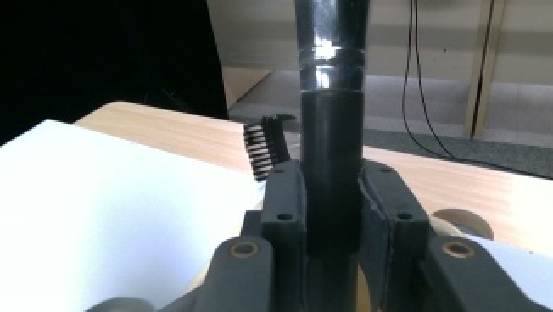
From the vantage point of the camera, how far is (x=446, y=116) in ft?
4.61

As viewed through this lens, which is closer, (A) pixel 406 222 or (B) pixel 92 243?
(A) pixel 406 222

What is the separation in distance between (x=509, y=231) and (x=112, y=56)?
1.10 meters

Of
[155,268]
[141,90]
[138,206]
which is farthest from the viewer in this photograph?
[141,90]

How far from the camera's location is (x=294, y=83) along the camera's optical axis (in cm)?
187.5

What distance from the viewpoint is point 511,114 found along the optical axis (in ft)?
4.30

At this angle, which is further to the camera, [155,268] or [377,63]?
[377,63]

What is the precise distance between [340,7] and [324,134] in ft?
0.09

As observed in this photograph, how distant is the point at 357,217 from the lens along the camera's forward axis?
0.09 m

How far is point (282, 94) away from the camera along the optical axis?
1883 millimetres

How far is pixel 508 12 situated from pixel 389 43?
37.3 centimetres

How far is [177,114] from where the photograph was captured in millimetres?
526

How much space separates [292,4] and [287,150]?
138.2 cm

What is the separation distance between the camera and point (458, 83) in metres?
1.31

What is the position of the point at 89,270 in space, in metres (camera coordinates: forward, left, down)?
(0.287, 0.144, 0.088)

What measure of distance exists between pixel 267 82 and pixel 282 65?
0.39 m

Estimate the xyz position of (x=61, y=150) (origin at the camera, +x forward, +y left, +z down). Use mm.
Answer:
(456, 258, -7)

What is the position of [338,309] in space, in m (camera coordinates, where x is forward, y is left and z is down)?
(0.088, -0.015, 0.037)

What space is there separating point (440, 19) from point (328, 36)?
1.29 m

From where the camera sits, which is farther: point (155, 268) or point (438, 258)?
point (155, 268)

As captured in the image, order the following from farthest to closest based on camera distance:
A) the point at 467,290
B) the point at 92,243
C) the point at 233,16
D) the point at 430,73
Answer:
1. the point at 233,16
2. the point at 430,73
3. the point at 92,243
4. the point at 467,290

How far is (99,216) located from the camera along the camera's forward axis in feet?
1.11

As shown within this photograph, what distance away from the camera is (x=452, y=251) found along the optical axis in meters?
0.07
